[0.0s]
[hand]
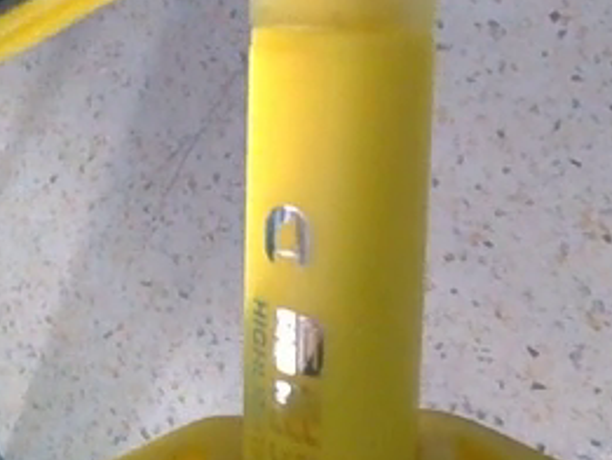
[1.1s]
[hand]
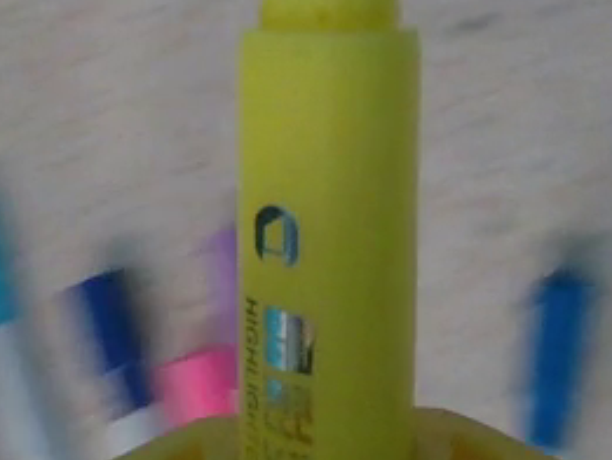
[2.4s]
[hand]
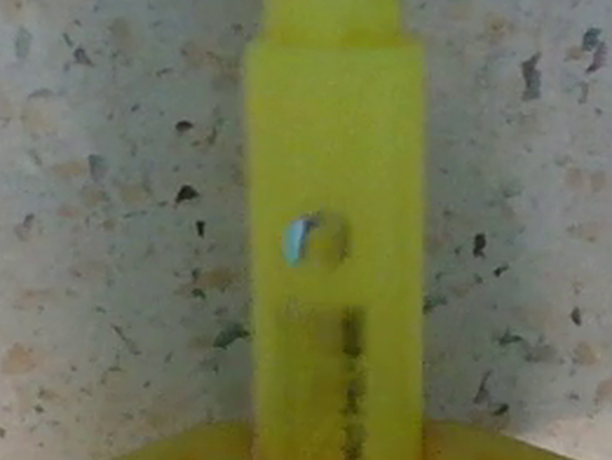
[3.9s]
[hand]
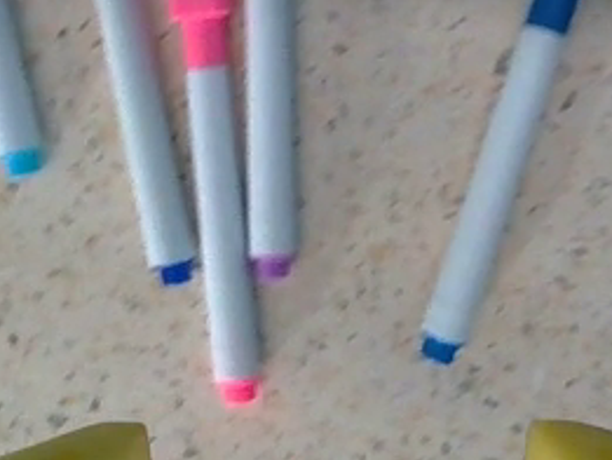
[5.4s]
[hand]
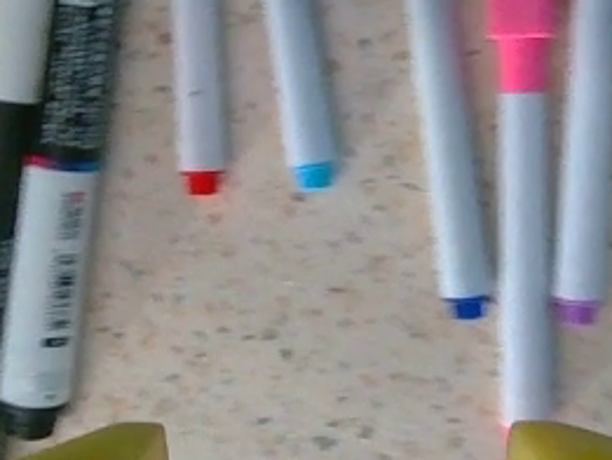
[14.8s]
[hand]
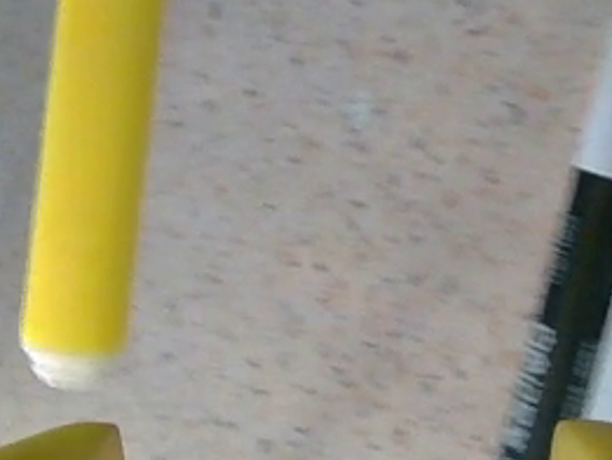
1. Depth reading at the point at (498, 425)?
20.9 centimeters
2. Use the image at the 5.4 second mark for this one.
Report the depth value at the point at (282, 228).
20.7 centimeters
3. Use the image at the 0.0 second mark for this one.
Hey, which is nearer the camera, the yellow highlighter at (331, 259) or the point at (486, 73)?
the yellow highlighter at (331, 259)
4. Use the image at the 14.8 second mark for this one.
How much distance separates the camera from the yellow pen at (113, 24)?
13.0 centimeters
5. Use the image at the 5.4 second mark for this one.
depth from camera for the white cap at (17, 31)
20.7 centimeters
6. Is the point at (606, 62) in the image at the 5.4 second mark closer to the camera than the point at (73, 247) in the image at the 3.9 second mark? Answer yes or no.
yes
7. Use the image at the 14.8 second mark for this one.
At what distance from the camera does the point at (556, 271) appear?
18.3 centimeters
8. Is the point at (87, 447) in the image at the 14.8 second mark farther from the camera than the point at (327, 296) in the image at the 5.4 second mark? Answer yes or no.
no
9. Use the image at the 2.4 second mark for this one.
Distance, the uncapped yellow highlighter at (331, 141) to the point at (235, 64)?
1.6 centimeters
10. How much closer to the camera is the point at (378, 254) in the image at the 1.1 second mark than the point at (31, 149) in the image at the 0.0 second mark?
34.1 centimeters
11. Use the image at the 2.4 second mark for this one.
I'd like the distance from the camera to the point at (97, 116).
8.8 centimeters
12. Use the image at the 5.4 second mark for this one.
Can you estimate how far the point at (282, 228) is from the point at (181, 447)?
5.8 centimeters
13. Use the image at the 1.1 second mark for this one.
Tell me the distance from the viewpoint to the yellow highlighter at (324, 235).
7.2 centimeters
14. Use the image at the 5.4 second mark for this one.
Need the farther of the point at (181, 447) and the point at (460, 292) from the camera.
the point at (181, 447)
